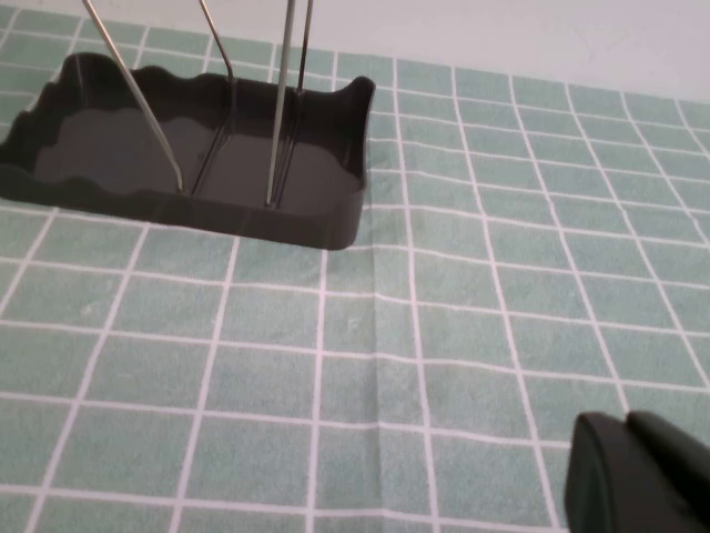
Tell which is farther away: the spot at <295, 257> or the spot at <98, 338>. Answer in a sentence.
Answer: It would be the spot at <295, 257>.
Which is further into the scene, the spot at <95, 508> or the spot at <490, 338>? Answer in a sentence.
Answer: The more distant is the spot at <490, 338>.
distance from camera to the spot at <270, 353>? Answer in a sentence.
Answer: I'd estimate 30 cm.
